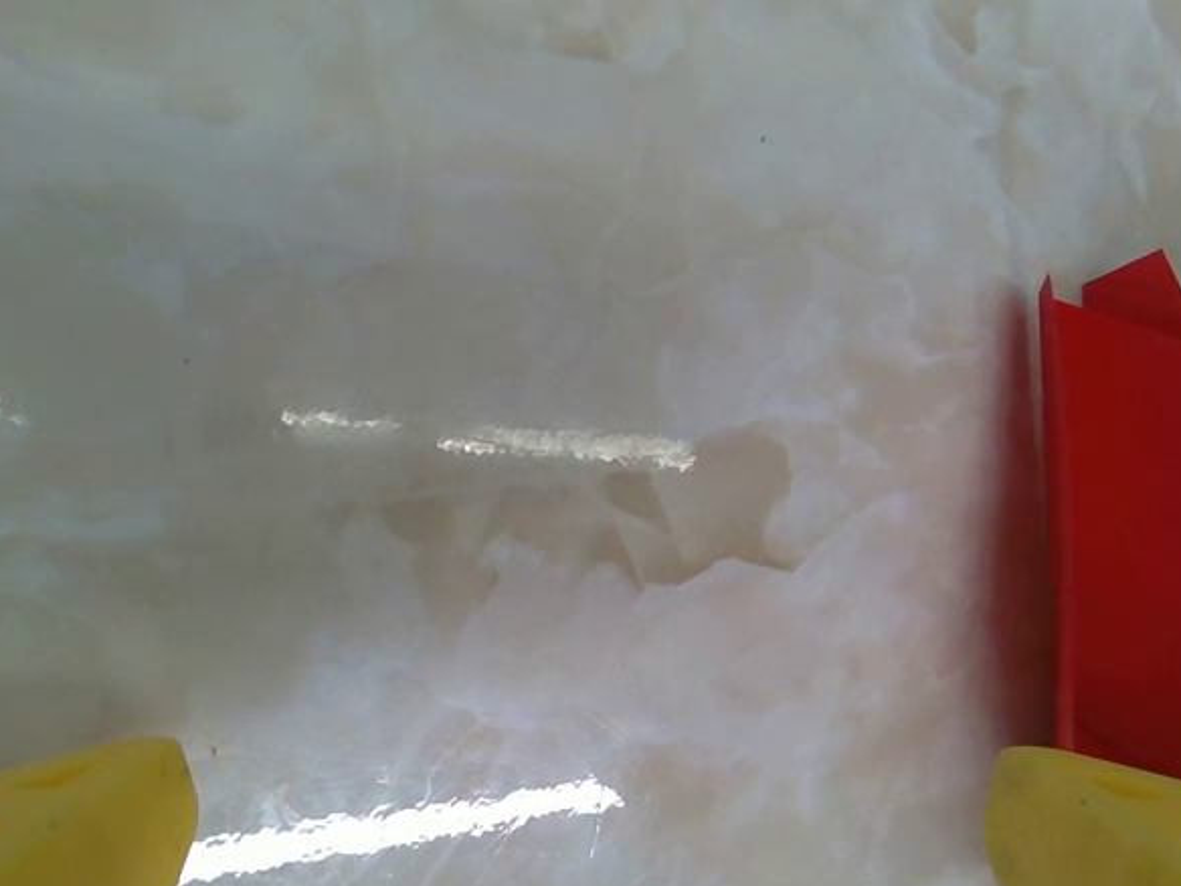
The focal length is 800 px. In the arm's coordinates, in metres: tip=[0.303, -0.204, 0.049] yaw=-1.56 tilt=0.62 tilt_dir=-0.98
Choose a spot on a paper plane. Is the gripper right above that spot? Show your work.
Paper plane: at (1143, 549)
Where the gripper would land: (470, 684)
Error right in the picture ~ 0.159 m
Error up in the picture ~ 0.009 m
Picture right, in the arm's axes = (cos(yaw), sin(yaw)) = (cos(-1.56), sin(-1.56)) = (0.011, -1.000)
Picture up, in the arm's axes = (-sin(yaw), cos(yaw)) = (1.000, 0.011)
Move = error right * picture right + error up * picture up = 0.159 * (0.011, -1.000) + 0.009 * (1.000, 0.011) = (0.011, -0.159) m
New position = tip + move = (0.303, -0.204) + (0.011, -0.159) = (0.314, -0.363) m
Length of the move = sqrt(0.011**2 + (-0.159)**2) = 0.159 m
Lined up (within 0.02 m)? 0.159 >= 0.02, so no
